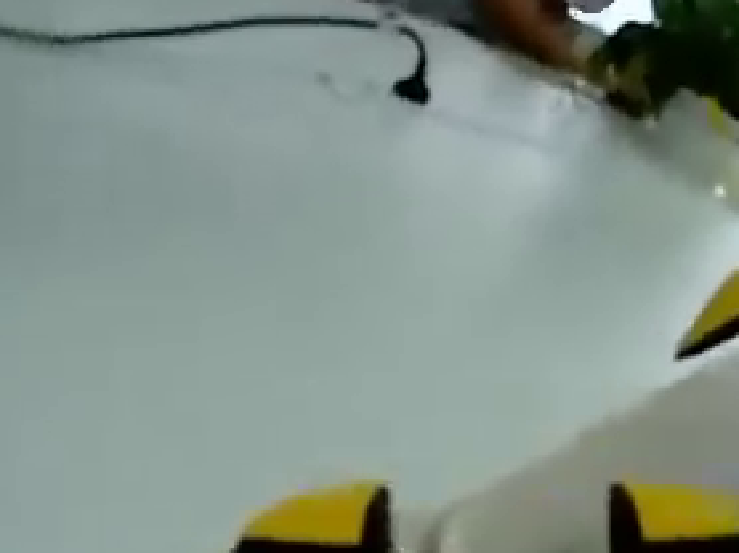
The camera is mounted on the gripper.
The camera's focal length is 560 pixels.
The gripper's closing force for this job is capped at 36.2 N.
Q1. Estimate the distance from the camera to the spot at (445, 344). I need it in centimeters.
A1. Approximately 22.3 cm.

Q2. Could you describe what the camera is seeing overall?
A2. The view is a blurry, tilted look at a broad pale surface with a black cord running across its upper part. Yellow and black tips poke in at the bottom and right edges, and something dark green and leafy-looking sits in the top right corner.

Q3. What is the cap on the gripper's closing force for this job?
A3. The closing force is capped at 36.2 N.

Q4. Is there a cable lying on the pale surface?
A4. Yes, a dark one.

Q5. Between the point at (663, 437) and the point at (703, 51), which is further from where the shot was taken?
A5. The point at (703, 51).

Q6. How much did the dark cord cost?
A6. I can't tell the cord's price from a photo.

